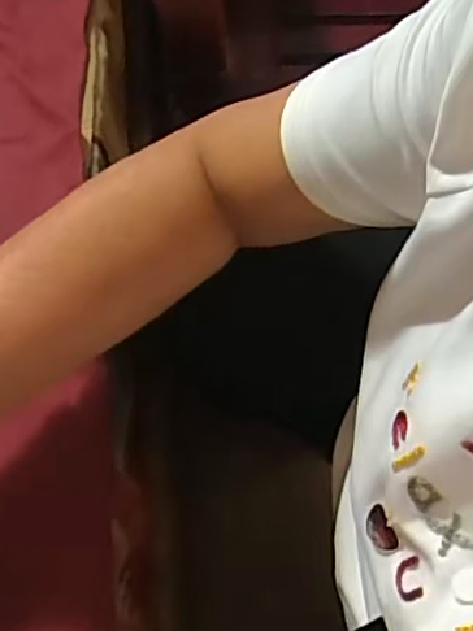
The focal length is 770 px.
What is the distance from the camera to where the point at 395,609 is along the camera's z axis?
0.343 metres

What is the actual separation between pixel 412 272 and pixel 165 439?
560 mm

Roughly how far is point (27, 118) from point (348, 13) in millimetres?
359

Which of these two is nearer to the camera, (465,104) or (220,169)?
(465,104)

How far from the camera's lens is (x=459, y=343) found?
30.3cm

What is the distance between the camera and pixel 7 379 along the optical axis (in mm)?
375

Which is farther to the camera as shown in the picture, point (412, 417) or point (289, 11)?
point (289, 11)

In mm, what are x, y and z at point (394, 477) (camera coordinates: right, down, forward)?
(67, 67, 334)

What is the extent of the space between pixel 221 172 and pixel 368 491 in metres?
0.169

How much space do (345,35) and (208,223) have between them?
1.304ft

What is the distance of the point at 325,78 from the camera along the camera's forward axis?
0.348 meters

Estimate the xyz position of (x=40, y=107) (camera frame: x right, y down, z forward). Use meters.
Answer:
(-0.142, -0.151, 0.552)

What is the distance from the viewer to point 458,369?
0.300 meters

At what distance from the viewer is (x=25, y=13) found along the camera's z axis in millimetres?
584

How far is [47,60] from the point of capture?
566 mm

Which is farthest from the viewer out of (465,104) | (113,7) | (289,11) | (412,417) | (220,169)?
(289,11)

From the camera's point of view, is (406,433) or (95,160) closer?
(406,433)

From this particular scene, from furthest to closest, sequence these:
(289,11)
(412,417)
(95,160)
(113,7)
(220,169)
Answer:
1. (289,11)
2. (113,7)
3. (95,160)
4. (220,169)
5. (412,417)

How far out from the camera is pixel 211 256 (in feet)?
1.378

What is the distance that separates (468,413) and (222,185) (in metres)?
0.174

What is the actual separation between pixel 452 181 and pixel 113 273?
0.178m

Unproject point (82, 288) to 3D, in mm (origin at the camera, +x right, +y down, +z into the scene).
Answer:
(-75, -14, 383)

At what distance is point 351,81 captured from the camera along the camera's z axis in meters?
0.331
